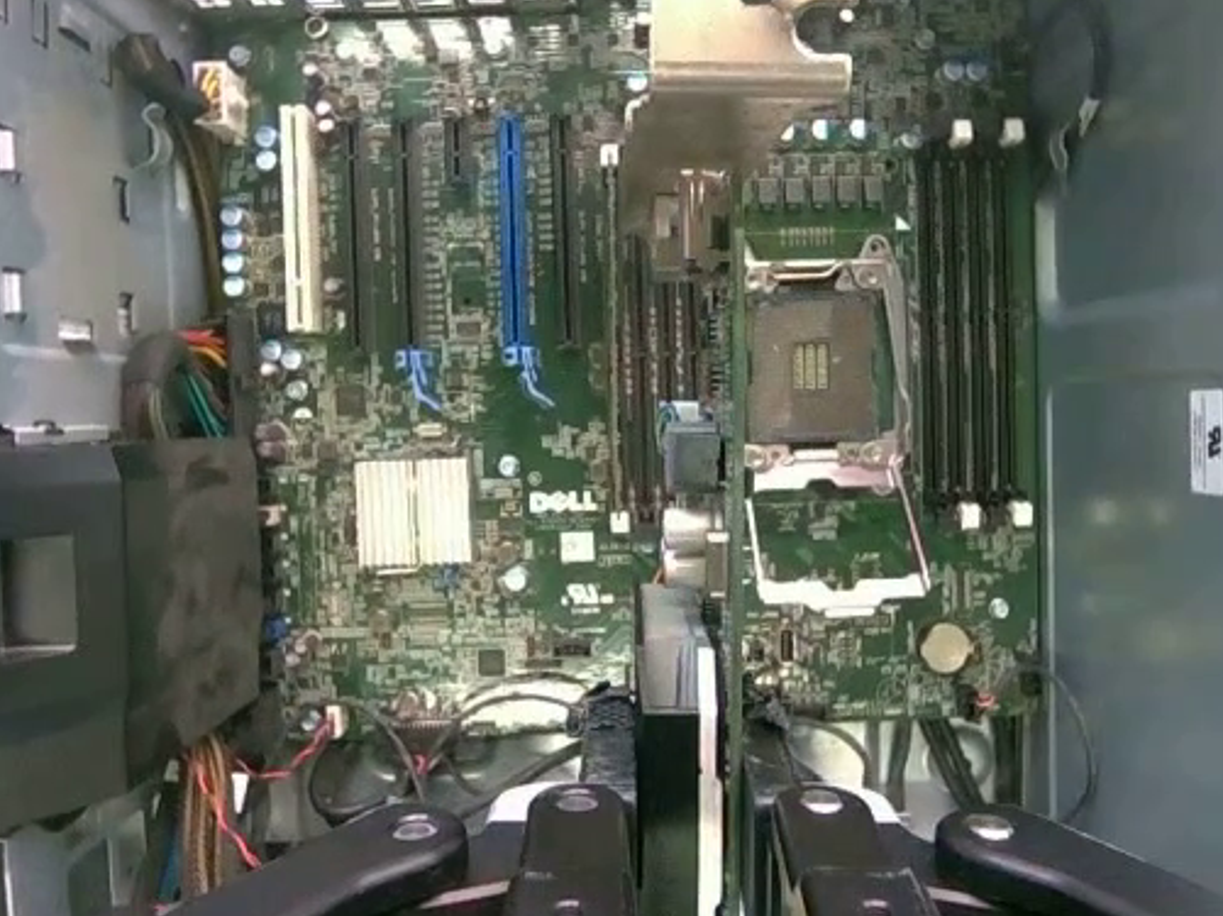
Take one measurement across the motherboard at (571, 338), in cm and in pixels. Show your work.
Physical size ~ 31.2 cm
Edges: (231, 348), (1031, 326)
Apparent size = sqrt((1031 - 231)**2 + (348 - 326)**2) = 800 px
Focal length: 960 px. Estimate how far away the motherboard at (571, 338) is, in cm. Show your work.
Distance from the camera = focal length * physical size / apparent size = 960 * 31.2 / 800 = 37.4 cm
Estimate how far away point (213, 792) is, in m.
0.313
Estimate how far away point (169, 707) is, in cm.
29.0
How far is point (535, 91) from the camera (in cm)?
37.8
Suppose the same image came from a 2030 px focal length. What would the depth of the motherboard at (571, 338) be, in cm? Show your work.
Distance from the camera = focal length * physical size / apparent size = 2030 * 31.2 / 800 = 79.2 cm
